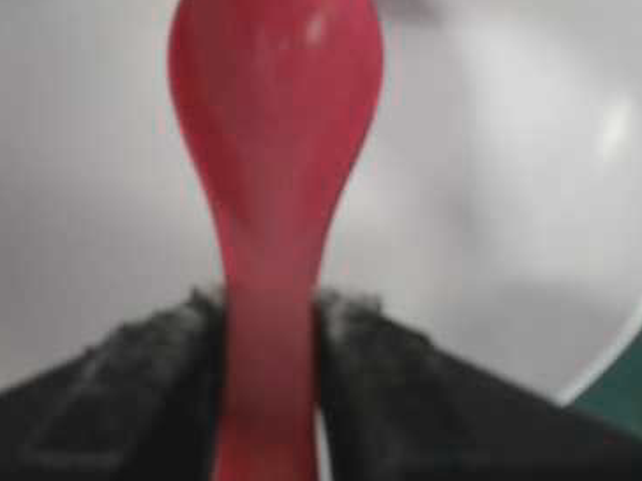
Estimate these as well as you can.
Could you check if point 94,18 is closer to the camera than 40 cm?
yes
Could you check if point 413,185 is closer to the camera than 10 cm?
no
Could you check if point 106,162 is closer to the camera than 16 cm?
no
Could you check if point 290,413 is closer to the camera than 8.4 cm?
no
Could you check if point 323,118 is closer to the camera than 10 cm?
no
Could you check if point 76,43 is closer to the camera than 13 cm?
no
